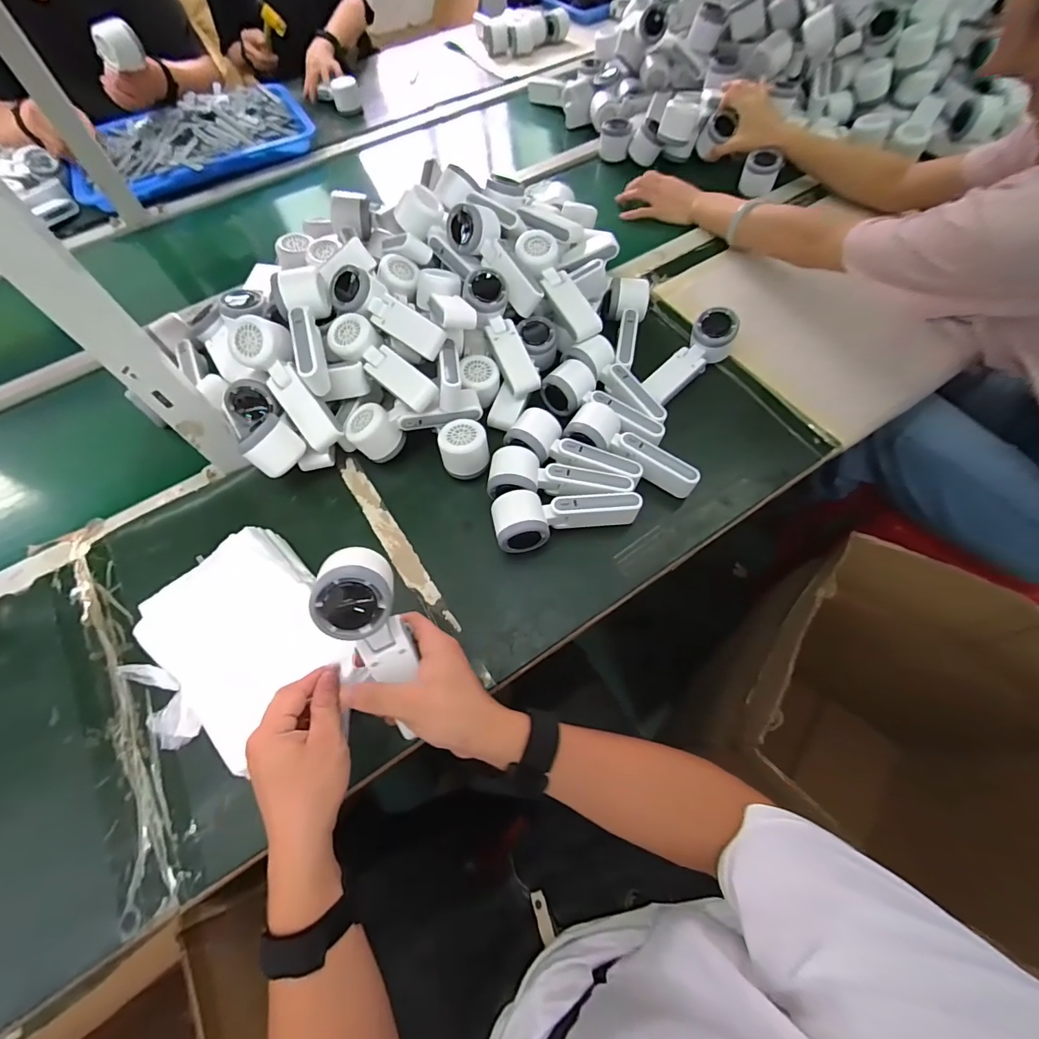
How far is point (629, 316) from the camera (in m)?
0.631
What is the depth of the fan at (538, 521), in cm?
53.4
